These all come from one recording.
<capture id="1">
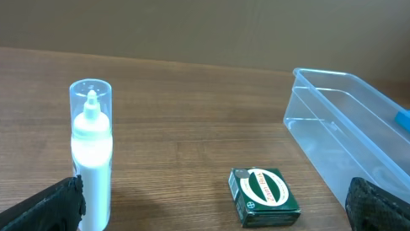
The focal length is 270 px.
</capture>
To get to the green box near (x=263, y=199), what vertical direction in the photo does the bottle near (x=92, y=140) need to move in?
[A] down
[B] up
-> A
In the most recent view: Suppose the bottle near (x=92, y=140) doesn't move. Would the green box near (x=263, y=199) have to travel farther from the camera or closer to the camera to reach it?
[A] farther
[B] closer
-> B
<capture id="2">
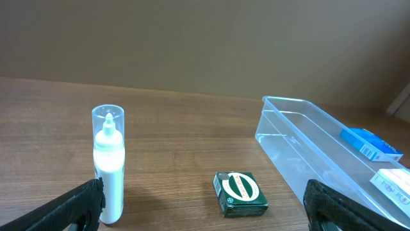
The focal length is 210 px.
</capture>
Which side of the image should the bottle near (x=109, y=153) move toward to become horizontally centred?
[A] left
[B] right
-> B
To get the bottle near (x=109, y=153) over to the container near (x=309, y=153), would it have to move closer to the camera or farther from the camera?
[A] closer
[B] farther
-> B
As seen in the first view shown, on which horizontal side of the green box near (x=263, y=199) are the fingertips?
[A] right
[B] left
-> B
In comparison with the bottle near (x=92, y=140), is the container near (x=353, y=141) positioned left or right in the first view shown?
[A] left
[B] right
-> B
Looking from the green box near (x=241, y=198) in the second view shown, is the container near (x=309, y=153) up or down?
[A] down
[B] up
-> B
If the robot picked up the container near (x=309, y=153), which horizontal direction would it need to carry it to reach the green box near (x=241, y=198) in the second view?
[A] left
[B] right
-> A
